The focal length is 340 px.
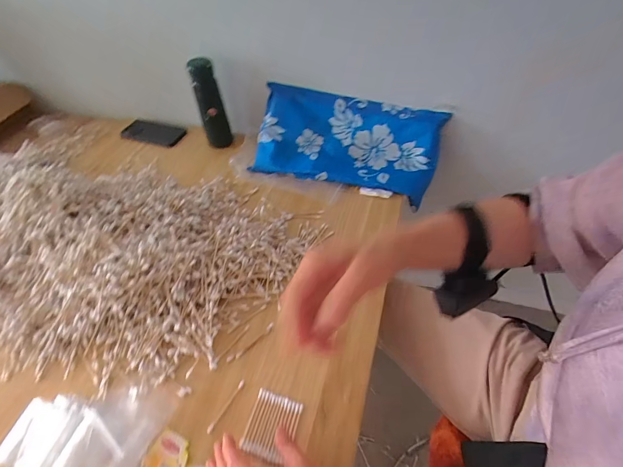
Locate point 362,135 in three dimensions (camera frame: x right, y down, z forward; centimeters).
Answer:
(9.6, -18.5, 64.2)

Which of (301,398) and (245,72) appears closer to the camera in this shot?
(301,398)

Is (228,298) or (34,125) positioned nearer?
(228,298)

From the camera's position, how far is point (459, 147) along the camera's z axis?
61.5 cm

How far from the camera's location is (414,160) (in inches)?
25.09

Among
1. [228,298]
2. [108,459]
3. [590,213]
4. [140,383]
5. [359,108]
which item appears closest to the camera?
[590,213]

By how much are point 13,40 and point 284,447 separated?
1.025m

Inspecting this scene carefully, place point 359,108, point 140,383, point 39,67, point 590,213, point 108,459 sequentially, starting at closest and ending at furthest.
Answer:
point 590,213, point 108,459, point 140,383, point 359,108, point 39,67

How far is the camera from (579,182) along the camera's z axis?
1.006 feet

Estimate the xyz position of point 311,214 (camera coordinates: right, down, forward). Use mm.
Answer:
(0, -34, 622)

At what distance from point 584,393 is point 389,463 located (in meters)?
0.676

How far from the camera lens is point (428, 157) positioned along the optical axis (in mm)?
629

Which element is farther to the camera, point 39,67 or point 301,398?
point 39,67

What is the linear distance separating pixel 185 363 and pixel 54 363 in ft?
0.624

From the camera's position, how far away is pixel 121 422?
1.360ft

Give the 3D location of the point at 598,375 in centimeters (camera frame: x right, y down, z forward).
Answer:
(18.9, 9.4, 22.6)

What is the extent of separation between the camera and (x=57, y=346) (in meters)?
0.484

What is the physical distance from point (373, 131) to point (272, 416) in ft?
1.624

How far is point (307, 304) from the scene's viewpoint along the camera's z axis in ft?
0.885

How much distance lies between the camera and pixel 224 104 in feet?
2.330

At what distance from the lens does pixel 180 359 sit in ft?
1.539

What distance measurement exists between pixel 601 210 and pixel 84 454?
1.922 feet

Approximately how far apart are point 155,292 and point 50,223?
0.699 ft
